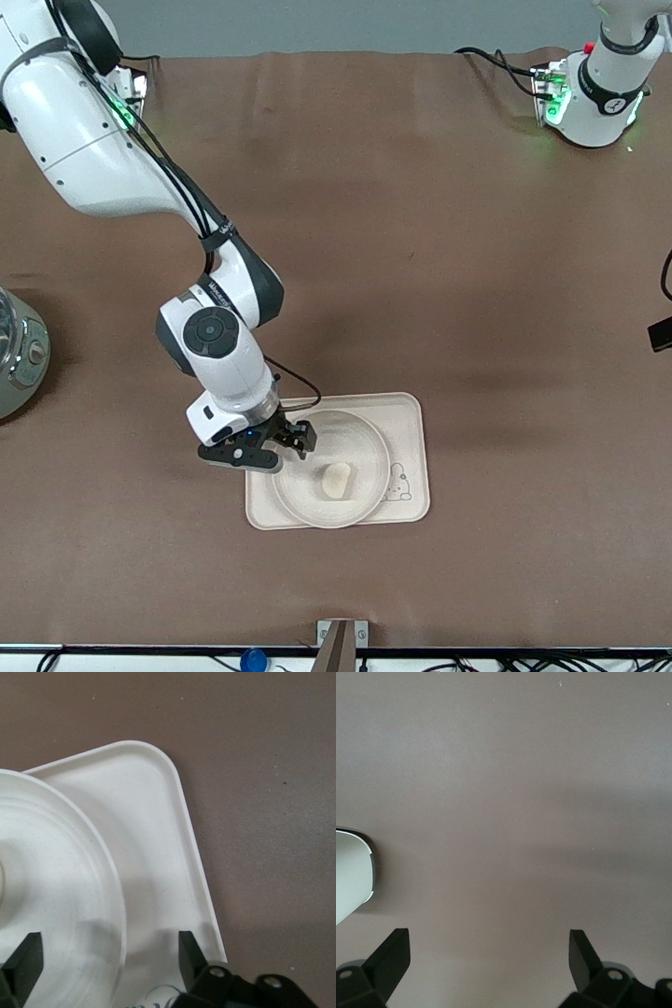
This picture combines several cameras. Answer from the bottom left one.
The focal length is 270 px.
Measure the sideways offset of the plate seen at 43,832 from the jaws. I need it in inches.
That's 1.8 in left.
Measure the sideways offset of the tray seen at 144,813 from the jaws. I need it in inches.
That's 0.8 in right.
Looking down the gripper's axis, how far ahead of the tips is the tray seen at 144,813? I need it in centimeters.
The tray seen at 144,813: 2.1 cm.
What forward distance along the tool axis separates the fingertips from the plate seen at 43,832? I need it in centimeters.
2.9 cm.
